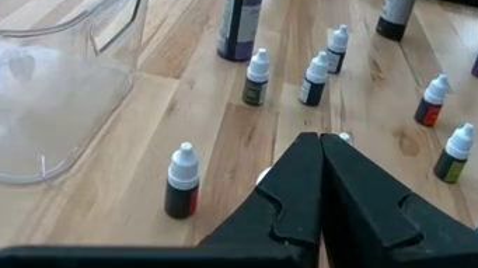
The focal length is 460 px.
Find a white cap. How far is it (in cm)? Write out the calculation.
Pixel: (185, 159)
Opposite edges: (183, 143), (183, 188)
Apparent size = 188 - 143 = 45 px
Real size: about 2.5 cm
Distance = focal length * real size / apparent size = 460 * 2.5 / 45 = 25.6 cm
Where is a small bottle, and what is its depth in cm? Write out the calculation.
Pixel: (453, 157)
Opposite edges: (442, 180), (470, 123)
Apparent size = sqrt((470 - 442)^2 + (180 - 123)^2) = 64 px
Real size: about 4.8 cm
Distance = focal length * real size / apparent size = 460 * 4.8 / 64 = 34.5 cm
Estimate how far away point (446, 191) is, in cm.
33.0
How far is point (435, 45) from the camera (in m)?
0.56
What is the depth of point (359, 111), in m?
0.40
